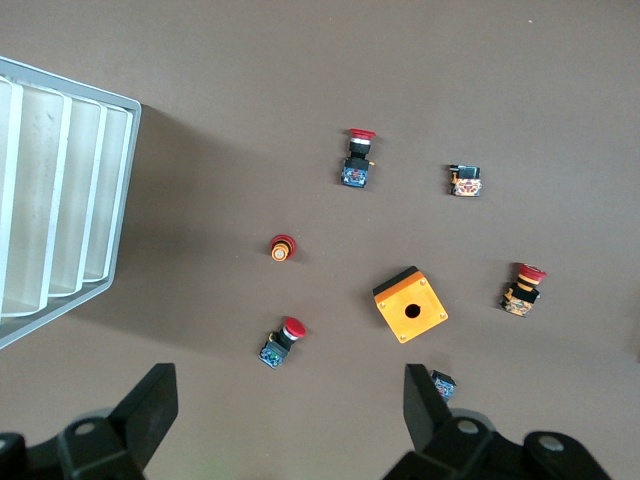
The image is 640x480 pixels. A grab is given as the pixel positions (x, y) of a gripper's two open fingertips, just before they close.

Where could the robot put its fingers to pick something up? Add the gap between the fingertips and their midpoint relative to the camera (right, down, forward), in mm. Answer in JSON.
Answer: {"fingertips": [[501, 275], [542, 295]], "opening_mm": 74, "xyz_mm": [305, 62, 590]}

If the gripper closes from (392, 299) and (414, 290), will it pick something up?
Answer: No

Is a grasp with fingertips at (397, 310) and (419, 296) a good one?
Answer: No

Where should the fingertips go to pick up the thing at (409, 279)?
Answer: [[382, 318], [435, 287]]

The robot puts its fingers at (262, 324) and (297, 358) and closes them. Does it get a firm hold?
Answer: Yes

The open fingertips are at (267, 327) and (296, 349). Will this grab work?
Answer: Yes

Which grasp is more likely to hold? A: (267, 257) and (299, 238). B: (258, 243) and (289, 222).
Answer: A

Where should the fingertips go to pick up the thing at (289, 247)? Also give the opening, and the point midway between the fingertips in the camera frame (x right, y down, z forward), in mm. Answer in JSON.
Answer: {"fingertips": [[281, 233], [282, 262]], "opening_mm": 43, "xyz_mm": [-61, 5, 576]}

